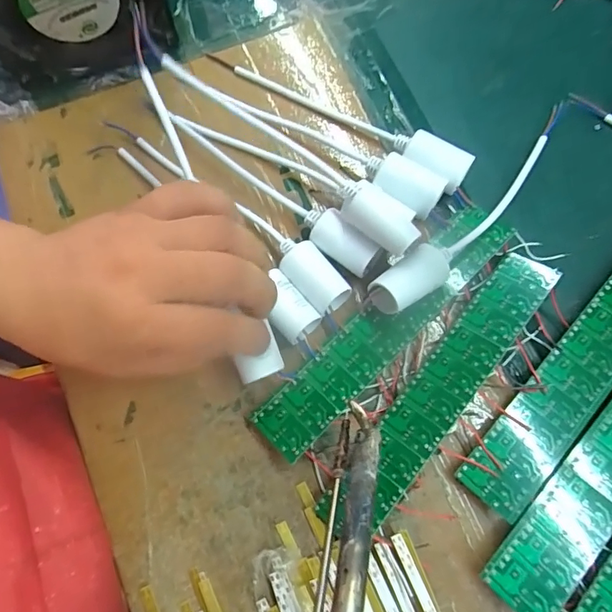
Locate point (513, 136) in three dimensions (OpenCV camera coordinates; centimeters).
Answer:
(14.9, -12.2, 34.2)

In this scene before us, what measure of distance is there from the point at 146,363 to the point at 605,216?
0.313m

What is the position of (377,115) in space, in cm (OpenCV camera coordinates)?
(5.3, -14.2, 35.4)

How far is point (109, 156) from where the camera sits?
34.0cm

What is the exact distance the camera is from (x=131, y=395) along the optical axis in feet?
0.990

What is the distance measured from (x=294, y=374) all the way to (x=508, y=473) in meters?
0.137

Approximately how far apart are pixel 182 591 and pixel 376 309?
200 mm

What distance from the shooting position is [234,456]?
0.292 metres

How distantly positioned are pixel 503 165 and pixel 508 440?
187mm

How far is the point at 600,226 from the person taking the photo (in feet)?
1.060

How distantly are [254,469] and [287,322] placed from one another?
0.093m

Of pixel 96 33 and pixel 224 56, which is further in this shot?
pixel 224 56

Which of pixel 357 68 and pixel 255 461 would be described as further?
pixel 357 68

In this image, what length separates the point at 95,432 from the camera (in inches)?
11.58

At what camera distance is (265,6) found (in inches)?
14.78

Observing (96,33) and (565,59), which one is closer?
(96,33)

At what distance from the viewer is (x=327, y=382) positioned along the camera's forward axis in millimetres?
287

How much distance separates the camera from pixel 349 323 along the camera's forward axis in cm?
30.1

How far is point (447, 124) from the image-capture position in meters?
0.351

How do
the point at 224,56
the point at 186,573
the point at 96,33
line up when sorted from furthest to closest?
the point at 224,56, the point at 96,33, the point at 186,573

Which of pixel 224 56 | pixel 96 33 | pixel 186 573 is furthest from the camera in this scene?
pixel 224 56

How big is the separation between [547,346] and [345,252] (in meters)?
0.141

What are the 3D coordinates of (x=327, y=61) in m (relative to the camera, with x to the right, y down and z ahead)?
(0.016, -0.187, 0.362)
